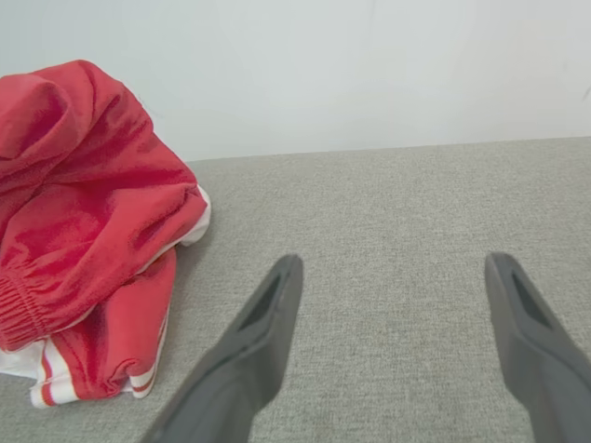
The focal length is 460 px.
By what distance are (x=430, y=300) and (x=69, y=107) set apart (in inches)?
8.36

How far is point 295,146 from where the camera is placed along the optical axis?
0.679 meters

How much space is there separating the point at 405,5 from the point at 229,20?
0.227 metres

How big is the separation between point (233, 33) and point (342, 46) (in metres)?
0.143

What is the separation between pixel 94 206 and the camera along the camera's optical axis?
0.985 ft

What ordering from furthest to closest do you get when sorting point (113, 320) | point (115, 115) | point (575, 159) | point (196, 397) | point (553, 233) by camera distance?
1. point (575, 159)
2. point (115, 115)
3. point (553, 233)
4. point (113, 320)
5. point (196, 397)

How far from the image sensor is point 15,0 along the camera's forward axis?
2.228 feet

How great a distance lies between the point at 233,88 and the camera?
0.664 m

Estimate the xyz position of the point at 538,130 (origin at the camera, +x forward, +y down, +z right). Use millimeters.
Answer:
(585, -129, 336)

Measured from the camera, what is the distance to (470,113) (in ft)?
1.969

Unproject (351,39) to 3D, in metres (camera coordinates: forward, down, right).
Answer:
(0.598, -0.235, 0.074)

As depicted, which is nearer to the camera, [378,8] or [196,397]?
[196,397]

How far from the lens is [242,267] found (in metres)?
0.301

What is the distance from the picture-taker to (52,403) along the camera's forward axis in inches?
8.93

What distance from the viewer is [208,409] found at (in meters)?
0.071

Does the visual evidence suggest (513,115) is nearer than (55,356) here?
No

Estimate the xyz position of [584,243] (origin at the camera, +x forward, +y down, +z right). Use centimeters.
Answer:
(24.9, 1.2, 17.6)

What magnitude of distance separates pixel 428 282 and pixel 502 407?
3.37 inches

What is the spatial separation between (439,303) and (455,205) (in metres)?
0.108

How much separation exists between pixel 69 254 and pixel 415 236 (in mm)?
195

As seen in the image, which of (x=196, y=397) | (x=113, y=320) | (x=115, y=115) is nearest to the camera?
(x=196, y=397)

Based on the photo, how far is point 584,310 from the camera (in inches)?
8.14
